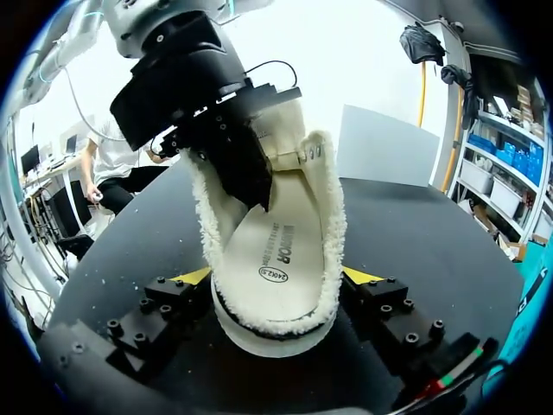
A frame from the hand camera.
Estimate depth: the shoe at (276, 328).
Looks like 6.3 centimetres.
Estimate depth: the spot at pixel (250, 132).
Looks like 13.1 centimetres.
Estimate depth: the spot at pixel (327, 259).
Looks like 8.9 centimetres.
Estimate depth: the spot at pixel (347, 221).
Looks like 20.5 centimetres.
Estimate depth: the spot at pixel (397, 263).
Looks like 14.3 centimetres.
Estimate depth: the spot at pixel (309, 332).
Looks like 6.5 centimetres.
